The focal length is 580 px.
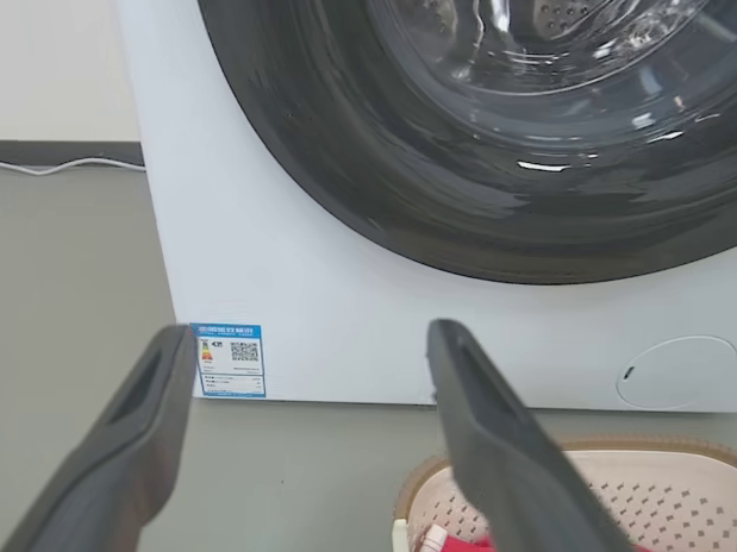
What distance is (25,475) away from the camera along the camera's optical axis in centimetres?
47.9

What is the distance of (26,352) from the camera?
1.882ft

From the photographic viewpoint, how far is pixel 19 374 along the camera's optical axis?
1.813 ft

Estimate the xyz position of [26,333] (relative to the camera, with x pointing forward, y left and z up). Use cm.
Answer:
(59.0, 36.6, -6.2)

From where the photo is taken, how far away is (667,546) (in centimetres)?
48.2

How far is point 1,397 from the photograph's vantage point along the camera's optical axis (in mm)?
528

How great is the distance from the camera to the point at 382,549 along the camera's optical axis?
492mm

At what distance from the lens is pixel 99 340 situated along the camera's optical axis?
0.602 m

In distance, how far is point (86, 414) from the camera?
532mm

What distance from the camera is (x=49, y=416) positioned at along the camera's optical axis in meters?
0.523
